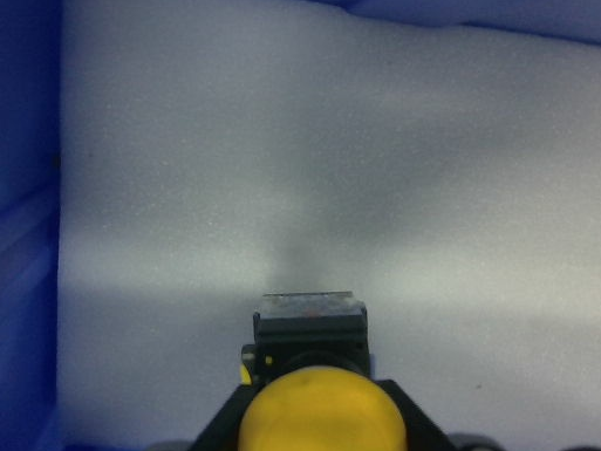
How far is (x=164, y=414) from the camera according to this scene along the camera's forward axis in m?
0.211

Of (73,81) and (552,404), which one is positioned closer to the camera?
(73,81)

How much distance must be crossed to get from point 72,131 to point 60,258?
45mm

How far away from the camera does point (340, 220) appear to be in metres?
0.198

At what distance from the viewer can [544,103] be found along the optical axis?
194 millimetres

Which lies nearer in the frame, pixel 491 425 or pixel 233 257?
pixel 233 257

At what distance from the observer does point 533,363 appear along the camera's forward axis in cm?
22.3

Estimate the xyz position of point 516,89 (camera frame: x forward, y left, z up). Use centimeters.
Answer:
(19.2, -7.5, 4.7)

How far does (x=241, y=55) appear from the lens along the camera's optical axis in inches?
7.01

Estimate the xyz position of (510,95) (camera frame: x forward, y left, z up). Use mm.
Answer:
(192, -73, 45)

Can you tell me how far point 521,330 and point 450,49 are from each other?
0.367 feet

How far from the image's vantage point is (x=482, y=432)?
0.229 metres

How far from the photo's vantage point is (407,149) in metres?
0.193

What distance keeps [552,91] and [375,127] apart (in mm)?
63

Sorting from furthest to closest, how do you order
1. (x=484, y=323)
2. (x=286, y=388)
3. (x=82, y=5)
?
1. (x=484, y=323)
2. (x=82, y=5)
3. (x=286, y=388)

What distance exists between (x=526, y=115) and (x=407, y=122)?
0.043 meters

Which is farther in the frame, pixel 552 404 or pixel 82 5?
pixel 552 404

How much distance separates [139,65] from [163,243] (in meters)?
0.061

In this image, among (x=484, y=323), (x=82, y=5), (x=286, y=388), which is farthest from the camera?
(x=484, y=323)

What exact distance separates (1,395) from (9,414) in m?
0.012

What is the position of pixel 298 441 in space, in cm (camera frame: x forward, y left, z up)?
(11.5, 0.1, -4.5)

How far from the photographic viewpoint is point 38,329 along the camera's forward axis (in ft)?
0.598

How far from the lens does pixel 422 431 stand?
0.116 meters
